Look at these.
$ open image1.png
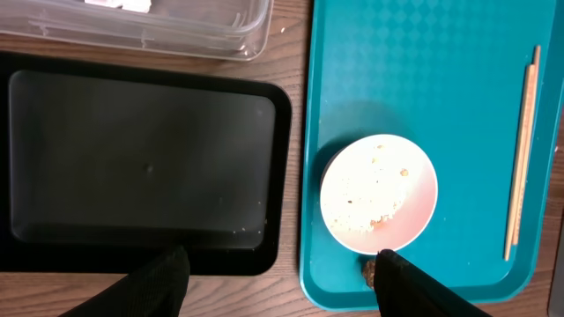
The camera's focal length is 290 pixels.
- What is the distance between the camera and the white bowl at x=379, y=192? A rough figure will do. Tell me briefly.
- Estimated at 31 cm.
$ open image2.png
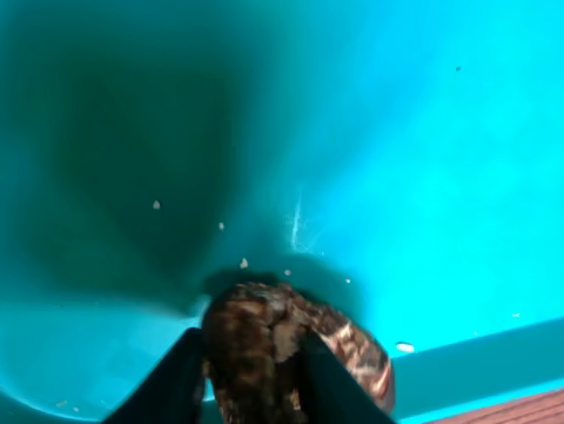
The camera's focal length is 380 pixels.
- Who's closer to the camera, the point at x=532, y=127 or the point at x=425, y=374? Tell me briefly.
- The point at x=532, y=127, it seems.
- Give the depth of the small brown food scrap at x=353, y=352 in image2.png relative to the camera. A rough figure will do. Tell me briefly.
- Approximately 10 cm.
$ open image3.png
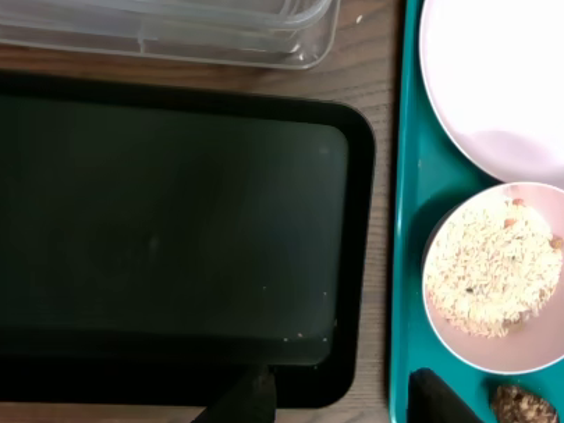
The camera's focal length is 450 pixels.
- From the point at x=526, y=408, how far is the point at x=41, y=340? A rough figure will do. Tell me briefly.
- Close to 33 cm.
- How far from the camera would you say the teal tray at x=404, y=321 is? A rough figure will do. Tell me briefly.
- 30 cm from the camera.
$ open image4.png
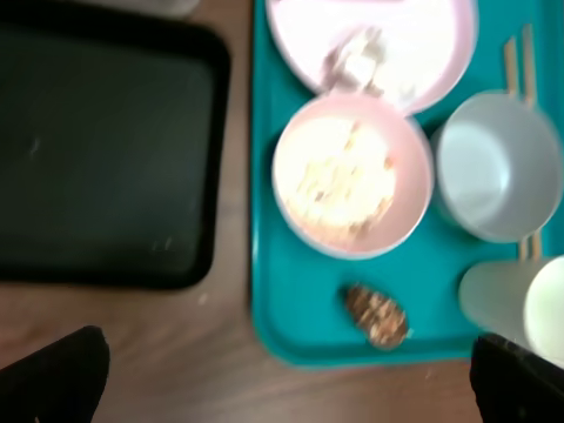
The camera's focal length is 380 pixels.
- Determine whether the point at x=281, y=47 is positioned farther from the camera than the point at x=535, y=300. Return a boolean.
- true
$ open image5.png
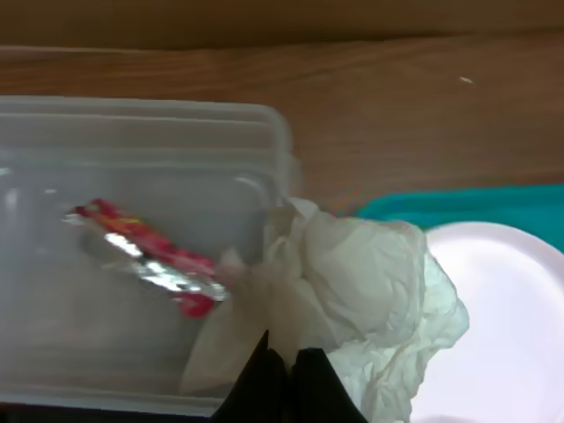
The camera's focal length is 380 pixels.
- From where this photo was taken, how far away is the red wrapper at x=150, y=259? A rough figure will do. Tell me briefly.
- 29 cm from the camera.
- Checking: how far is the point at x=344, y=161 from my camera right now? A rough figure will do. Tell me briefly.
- The point at x=344, y=161 sits about 34 cm away.
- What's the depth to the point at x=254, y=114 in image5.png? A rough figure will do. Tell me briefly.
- Depth: 24 cm.
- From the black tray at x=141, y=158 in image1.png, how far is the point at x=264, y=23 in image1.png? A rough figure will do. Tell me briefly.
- Just about 18 cm.
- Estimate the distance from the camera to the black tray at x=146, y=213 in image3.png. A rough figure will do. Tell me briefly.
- It's roughly 30 cm from the lens.
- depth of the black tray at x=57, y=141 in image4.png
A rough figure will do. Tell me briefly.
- I'd estimate 28 cm.
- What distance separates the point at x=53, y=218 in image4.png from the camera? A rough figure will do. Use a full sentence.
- The camera is 27 cm from the point at x=53, y=218 in image4.png.
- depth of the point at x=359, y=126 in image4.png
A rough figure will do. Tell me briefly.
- 31 cm.
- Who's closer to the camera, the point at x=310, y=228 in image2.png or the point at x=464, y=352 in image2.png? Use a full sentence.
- The point at x=310, y=228 in image2.png is closer to the camera.
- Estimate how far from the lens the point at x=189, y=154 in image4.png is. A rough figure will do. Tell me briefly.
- Around 29 cm.
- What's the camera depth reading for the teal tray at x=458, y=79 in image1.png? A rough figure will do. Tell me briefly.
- Estimated at 32 cm.
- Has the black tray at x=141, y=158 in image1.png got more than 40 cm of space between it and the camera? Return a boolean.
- false
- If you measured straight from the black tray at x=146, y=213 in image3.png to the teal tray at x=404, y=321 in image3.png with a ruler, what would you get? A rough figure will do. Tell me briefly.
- Around 19 cm, point to point.
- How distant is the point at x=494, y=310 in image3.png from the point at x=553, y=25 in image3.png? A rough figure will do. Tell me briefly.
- About 19 cm.
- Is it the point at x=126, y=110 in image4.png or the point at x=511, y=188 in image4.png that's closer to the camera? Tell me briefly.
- Going with the point at x=126, y=110 in image4.png.
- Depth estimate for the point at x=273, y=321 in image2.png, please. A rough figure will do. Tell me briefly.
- Roughly 8 cm from the viewpoint.
